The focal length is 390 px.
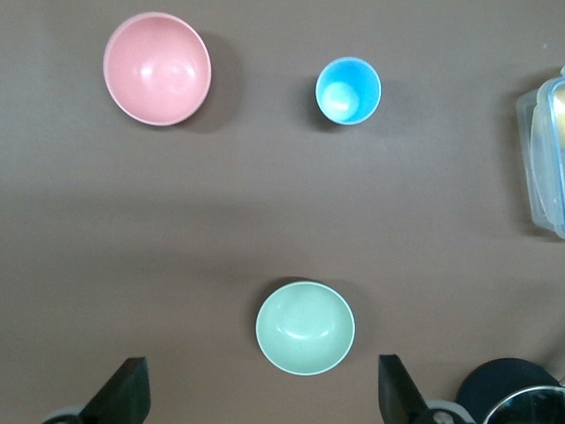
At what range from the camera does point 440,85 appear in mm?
524

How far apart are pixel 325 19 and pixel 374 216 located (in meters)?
0.273

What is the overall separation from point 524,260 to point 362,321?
24.9 centimetres

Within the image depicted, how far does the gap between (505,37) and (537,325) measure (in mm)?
410

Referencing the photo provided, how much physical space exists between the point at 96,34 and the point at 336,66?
0.328 meters

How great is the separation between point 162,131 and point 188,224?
13.5cm

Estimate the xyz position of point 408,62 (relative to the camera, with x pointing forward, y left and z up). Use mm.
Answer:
(521, -169, 200)

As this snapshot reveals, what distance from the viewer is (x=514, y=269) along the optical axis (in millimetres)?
554

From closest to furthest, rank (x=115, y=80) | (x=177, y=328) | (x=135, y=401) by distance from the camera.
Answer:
(x=135, y=401) < (x=115, y=80) < (x=177, y=328)

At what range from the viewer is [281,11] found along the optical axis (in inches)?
20.48

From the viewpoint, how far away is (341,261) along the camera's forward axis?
565 mm

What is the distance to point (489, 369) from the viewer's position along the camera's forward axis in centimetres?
55.9

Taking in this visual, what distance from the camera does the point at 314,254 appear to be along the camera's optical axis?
565 millimetres

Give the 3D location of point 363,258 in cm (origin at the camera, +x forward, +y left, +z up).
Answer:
(56.2, -11.7, -6.7)

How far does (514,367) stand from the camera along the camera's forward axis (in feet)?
1.803

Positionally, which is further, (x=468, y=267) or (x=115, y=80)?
(x=468, y=267)

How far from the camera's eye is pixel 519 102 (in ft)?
1.710

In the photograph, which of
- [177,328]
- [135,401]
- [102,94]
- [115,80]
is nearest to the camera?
[135,401]

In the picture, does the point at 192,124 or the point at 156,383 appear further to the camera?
the point at 156,383

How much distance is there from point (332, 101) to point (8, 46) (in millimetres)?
448

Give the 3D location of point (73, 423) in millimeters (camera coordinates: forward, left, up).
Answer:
(106, 57, -58)

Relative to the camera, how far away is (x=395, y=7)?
513 millimetres
